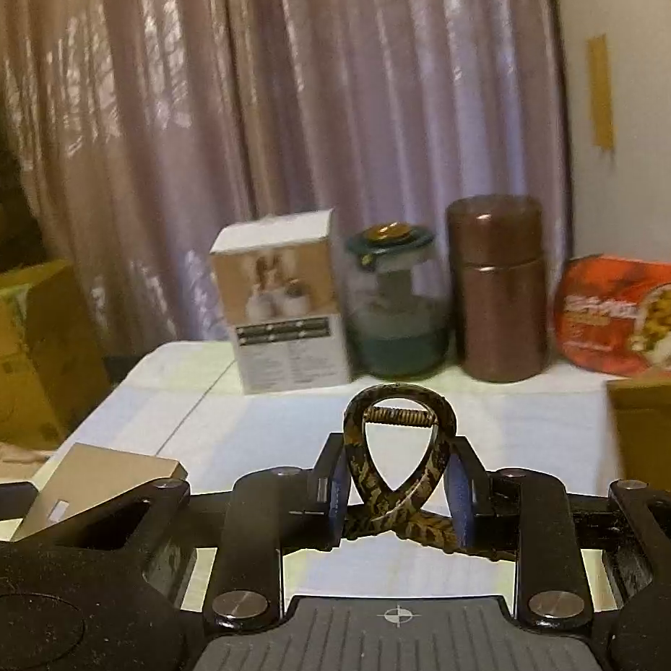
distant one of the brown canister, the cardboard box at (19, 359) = the cardboard box
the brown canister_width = 3.9 inches
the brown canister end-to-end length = 8.2 inches
